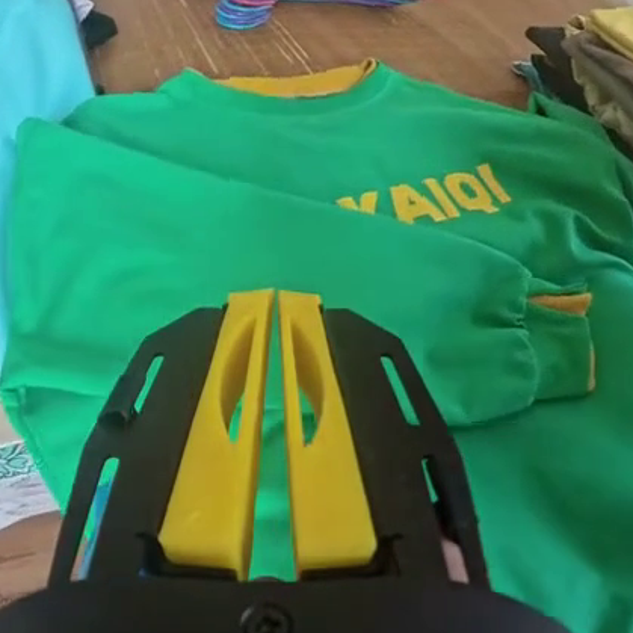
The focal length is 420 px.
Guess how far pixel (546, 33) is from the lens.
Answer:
about 44 centimetres
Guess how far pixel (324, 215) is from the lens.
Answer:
about 31 centimetres
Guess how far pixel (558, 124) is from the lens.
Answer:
about 38 centimetres
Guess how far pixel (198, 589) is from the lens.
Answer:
about 5 centimetres
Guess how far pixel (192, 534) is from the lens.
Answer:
about 6 centimetres
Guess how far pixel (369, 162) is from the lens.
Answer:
about 37 centimetres
